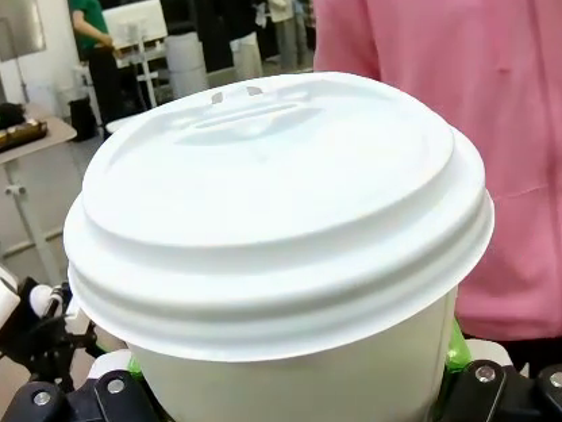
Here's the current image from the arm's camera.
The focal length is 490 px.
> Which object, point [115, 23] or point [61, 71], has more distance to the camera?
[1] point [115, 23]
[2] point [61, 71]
[2] point [61, 71]
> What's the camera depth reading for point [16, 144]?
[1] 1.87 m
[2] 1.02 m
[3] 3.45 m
[1] 1.87 m
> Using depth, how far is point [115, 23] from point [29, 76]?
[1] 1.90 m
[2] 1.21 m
[1] 1.90 m
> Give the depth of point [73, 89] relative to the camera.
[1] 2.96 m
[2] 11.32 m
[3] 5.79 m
[3] 5.79 m
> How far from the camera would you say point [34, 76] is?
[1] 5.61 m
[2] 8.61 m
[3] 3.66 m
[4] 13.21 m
[1] 5.61 m
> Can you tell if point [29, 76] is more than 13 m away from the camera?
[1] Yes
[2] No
[2] No
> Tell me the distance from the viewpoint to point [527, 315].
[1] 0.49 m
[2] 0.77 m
[1] 0.49 m
